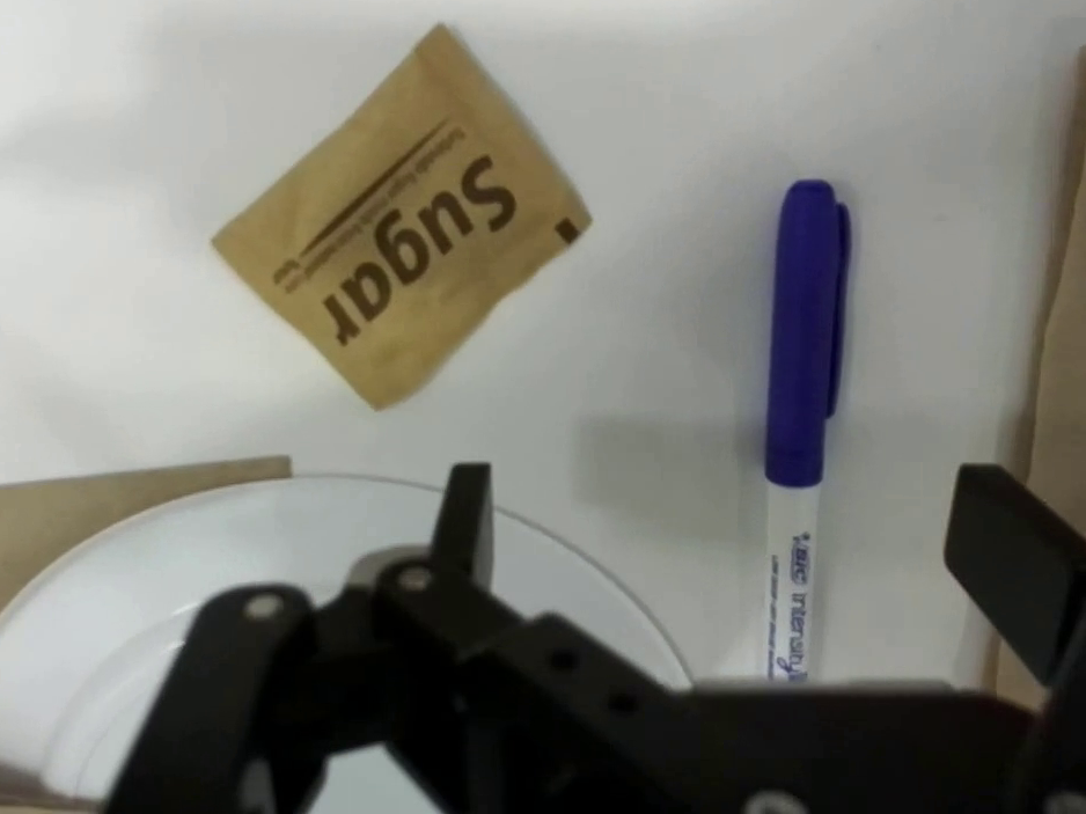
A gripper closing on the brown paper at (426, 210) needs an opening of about 6.3 centimetres.
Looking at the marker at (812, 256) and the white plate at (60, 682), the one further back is the white plate.
